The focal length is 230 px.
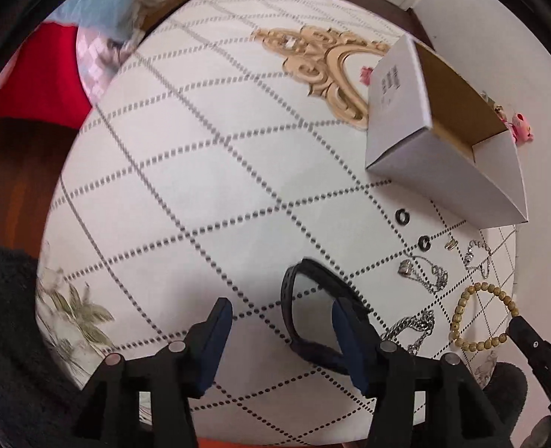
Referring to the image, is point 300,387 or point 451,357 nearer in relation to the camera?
point 451,357

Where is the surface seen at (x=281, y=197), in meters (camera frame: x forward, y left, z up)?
(0.147, -0.004, 0.017)

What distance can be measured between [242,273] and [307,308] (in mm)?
48

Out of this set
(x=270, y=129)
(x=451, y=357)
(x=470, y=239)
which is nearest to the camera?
(x=451, y=357)

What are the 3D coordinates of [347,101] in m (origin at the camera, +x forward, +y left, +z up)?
(0.174, -0.062, 0.109)

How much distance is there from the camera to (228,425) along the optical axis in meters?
0.113

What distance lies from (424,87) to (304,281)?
150 mm

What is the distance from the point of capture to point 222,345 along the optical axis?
0.091 m

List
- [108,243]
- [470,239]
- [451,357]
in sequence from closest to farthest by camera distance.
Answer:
[451,357], [108,243], [470,239]

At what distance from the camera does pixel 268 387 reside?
125mm

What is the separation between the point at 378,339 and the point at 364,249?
0.084m

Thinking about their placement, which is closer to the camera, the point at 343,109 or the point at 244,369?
the point at 244,369

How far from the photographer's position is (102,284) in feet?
0.380

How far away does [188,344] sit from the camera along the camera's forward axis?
0.075 m

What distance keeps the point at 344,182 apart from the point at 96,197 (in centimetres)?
17.8

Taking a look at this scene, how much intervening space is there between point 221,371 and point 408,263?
0.155 meters

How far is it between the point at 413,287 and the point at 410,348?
2.13 inches

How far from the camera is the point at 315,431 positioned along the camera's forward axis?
123 millimetres

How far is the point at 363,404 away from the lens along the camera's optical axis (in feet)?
0.437

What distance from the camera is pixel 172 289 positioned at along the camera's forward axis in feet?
0.411

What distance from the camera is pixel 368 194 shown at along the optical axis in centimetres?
16.1

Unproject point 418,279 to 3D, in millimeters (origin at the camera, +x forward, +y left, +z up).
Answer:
(159, -118, -44)

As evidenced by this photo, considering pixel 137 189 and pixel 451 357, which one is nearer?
pixel 451 357
